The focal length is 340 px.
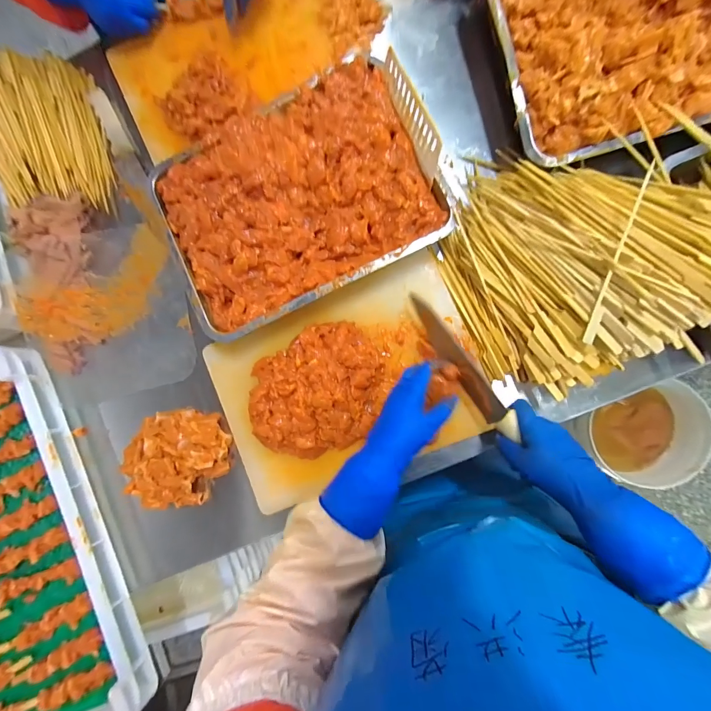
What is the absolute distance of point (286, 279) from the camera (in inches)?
19.30

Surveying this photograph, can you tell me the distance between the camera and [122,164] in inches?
23.06

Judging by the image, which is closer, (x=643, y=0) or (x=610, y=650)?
(x=610, y=650)

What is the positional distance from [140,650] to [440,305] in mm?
697

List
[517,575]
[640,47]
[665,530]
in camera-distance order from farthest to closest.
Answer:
[640,47]
[665,530]
[517,575]

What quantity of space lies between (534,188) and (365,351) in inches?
11.88

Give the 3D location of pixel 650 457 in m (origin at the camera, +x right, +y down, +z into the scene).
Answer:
(0.866, 0.298, 1.007)

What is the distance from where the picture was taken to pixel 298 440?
491mm

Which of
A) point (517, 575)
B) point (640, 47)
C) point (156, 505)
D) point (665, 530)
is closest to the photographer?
point (517, 575)

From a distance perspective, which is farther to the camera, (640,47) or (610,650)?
(640,47)

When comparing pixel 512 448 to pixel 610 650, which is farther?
pixel 512 448

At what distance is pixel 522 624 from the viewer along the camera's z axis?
202mm

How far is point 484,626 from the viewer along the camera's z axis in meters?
0.204

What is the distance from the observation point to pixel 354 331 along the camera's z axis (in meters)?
0.502

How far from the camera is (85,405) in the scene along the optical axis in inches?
23.97

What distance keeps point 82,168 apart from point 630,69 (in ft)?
2.628

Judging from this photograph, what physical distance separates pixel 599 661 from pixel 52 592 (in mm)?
779

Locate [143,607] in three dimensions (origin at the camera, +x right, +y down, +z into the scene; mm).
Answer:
(-453, 538, 734)

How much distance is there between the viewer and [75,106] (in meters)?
0.578

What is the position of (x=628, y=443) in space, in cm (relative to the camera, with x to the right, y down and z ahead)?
(81.9, 26.4, 102.8)

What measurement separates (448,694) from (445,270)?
45.2 cm

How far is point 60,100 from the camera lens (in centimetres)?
57.5

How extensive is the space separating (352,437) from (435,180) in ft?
1.220
